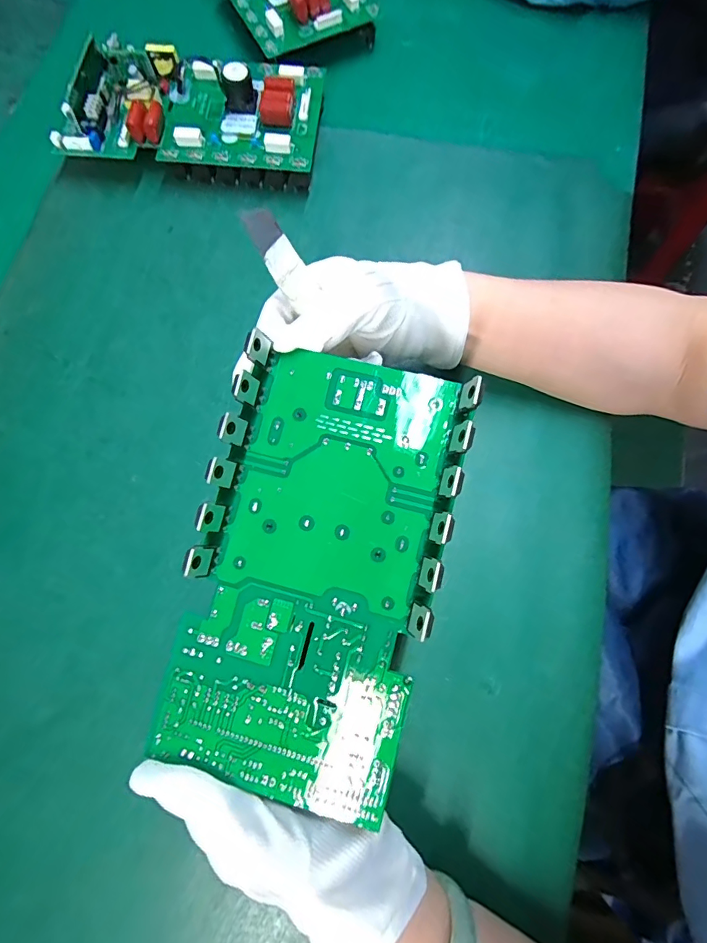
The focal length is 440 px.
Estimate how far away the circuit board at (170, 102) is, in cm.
41.2
